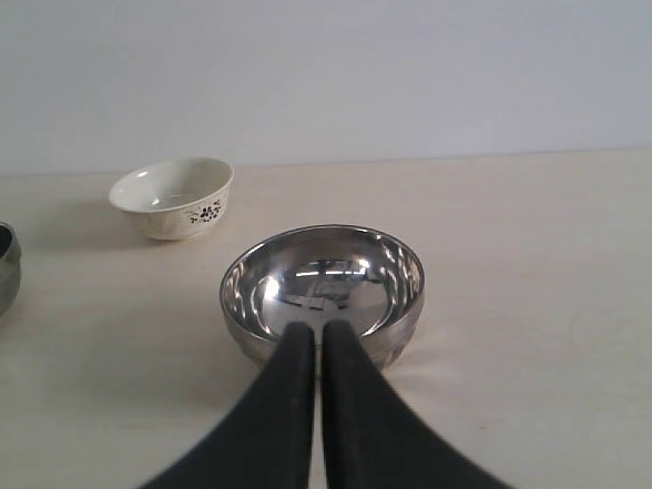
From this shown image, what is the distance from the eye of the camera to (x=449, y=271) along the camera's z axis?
482mm

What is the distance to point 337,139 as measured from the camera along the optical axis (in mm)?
689

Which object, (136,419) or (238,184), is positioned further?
(238,184)

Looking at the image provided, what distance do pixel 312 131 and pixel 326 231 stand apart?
11.75 inches

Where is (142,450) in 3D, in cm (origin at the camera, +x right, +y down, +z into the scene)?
(-11.4, 12.7, 34.8)

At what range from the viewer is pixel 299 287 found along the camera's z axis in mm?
406

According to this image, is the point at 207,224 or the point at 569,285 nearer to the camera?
the point at 569,285

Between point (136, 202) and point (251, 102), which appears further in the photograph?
point (251, 102)

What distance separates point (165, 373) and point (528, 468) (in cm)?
24.8

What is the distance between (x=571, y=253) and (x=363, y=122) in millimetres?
298

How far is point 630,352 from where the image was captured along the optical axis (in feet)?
1.257

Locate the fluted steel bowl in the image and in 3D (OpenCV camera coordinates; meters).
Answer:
(322, 286), at (-0.003, 0.031, 0.407)

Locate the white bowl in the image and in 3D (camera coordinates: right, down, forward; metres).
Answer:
[171,197], at (-0.173, -0.052, 0.608)

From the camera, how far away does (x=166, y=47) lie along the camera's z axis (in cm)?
63.7

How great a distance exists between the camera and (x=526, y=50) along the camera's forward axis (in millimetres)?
610

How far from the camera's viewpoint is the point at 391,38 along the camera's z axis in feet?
2.010

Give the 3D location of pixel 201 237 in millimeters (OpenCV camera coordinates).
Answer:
(-130, -7, 570)

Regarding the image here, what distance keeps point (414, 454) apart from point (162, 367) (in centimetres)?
36.9

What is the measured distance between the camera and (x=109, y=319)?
0.464 m
